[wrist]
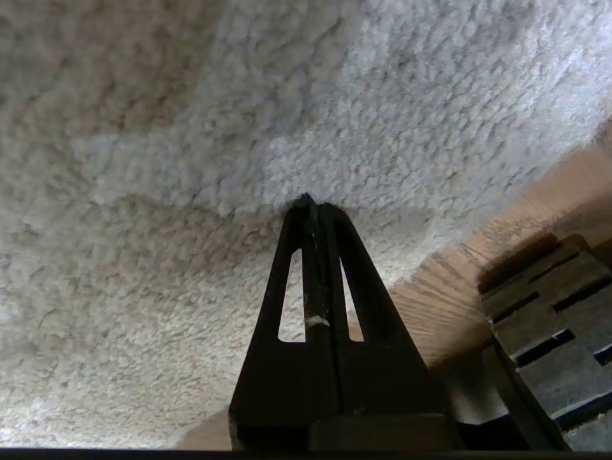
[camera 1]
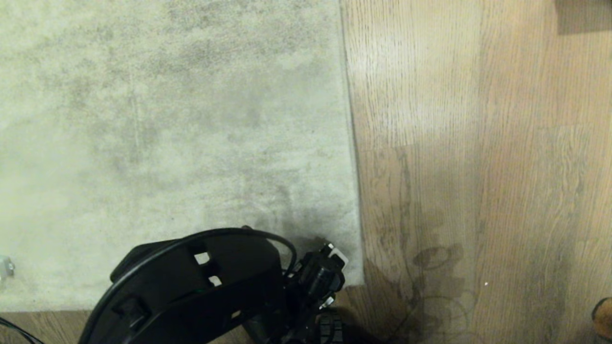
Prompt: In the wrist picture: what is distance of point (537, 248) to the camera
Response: 9.5 inches

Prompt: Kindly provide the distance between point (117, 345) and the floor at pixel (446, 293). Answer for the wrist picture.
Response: 6.7 inches

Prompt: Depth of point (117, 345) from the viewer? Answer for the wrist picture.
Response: 6.1 inches

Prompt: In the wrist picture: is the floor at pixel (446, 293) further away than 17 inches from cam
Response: no

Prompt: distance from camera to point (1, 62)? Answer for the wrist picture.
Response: 2.9 inches

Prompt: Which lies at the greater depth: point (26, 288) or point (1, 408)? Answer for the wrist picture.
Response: point (1, 408)

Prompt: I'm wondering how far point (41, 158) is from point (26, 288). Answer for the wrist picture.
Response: 1.9 inches

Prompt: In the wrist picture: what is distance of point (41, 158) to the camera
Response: 3.6 inches

